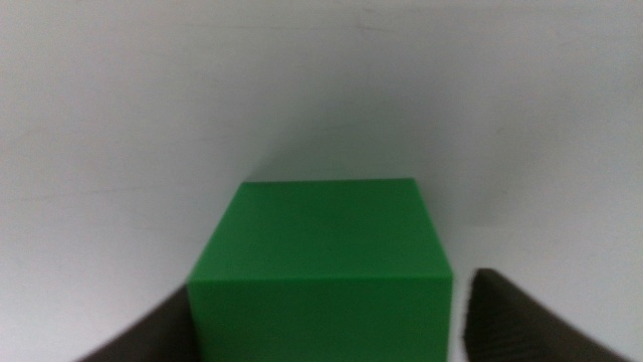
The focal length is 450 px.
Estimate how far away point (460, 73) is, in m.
0.116
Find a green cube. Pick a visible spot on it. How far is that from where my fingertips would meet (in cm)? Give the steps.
Where the fingertips would meet: pixel (347, 301), depth: about 11.9 cm
Green cube: pixel (319, 281), depth: about 8.4 cm
Ahead = object depth - fingertip depth = 8.4 - 11.9 = -3.5 cm
Right of the fingertips: about -0.7 cm
Down from the fingertips: about -1.3 cm
Total distance = sqrt(ahead^2 + right^2 + down^2) = sqrt((-3.5)^2 + (-0.7)^2 + (-1.3)^2) = 3.8 cm
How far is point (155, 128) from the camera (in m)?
0.125
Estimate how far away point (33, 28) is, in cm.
11.6
